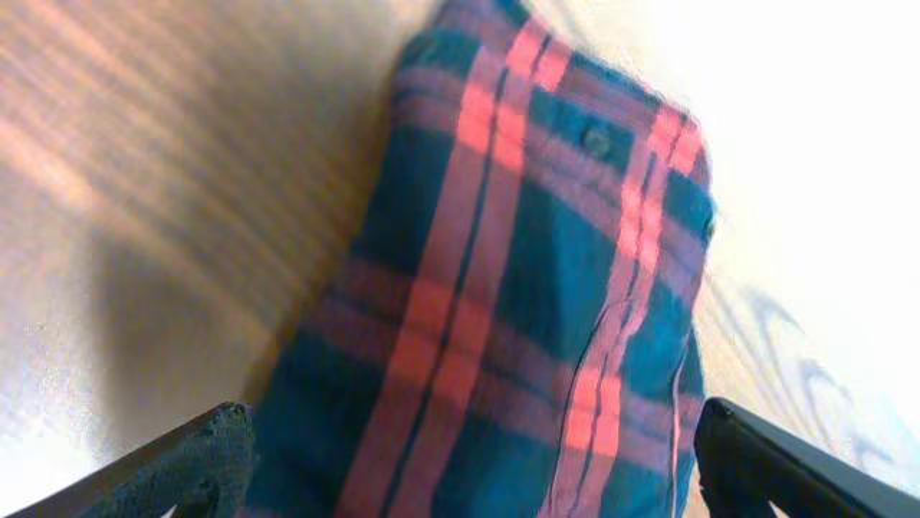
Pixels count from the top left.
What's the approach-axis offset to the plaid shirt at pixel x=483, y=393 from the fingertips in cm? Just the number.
4.7
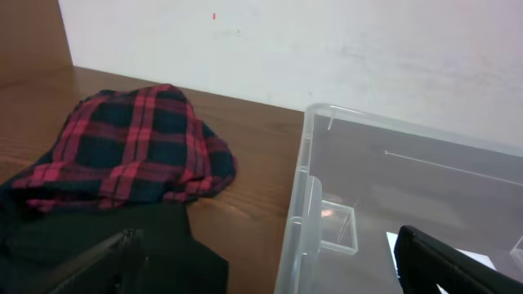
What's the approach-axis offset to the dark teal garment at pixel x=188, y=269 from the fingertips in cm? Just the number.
9.1
